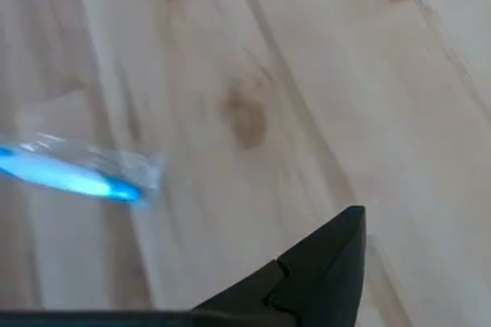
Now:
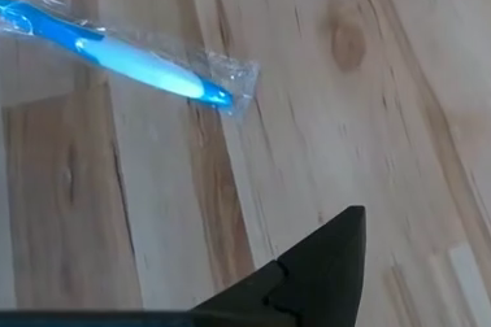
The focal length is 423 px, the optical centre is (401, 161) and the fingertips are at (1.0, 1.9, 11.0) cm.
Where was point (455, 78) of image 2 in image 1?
[355, 140]
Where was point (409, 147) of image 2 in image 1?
[313, 215]
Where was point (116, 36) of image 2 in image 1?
[32, 150]
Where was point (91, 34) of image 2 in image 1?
[3, 151]
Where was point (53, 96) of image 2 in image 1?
out of view
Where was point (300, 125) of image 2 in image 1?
[207, 207]
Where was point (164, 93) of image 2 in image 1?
[78, 195]
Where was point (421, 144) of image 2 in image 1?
[324, 211]
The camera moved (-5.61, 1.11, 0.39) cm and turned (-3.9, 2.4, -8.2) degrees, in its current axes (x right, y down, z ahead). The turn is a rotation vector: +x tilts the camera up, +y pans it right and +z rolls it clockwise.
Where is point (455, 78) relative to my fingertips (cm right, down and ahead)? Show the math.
Same point in image 1: (355, 140)
Lens distortion: small
Corrected for the turn = (355, 140) rotated by (3.9, -2.4, 8.2) degrees = (342, 103)
Parallax in x = 342 - 455 = -113 px
Pixels from centre = 342 - 401 = -59 px
Depth = (focal length * move right - pixels from centre * move ahead) / parallax = (423 * (-5.61) - (-59) * 0.39) / (-113) = (-2373.03 - (-23.01)) / (-113) = -2350.02 / (-113) = 20.8 cm
Right of the camera = (x - centre x) * depth / focal length = (455 - 401) * 20.8 / 423 = 2.7 cm
Down from the camera = (y - centre y) * depth / focal length = (78 - 161) * 20.8 / 423 = -4.1 cm
From the fingertips = (right, down, depth) - fingertips = (2.7, -4.1, 20.8) - (1.0, 1.9, 11.0) = (1.7, -6.0, 9.8) cm
Between the fingers? no
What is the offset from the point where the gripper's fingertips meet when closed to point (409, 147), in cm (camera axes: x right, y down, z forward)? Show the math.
Same point in image 1: (313, 215)
Lens distortion: small
Corrected for the turn = (313, 215) rotated by (3.9, -2.4, 8.2) degrees = (290, 172)
Parallax in x = 290 - 409 = -119 px
Pixels from centre = 290 - 401 = -111 px
Depth = (focal length * move right - pixels from centre * move ahead) / parallax = (423 * (-5.61) - (-111) * 0.39) / (-119) = (-2373.03 - (-43.29)) / (-119) = -2329.74 / (-119) = 19.6 cm
Right of the camera = (x - centre x) * depth / focal length = (409 - 401) * 19.6 / 423 = 0.4 cm
Down from the camera = (y - centre y) * depth / focal length = (147 - 161) * 19.6 / 423 = -0.6 cm
From the fingertips = (right, down, depth) - fingertips = (0.4, -0.6, 19.6) - (1.0, 1.9, 11.0) = (-0.6, -2.5, 8.6) cm
Between the fingers? no
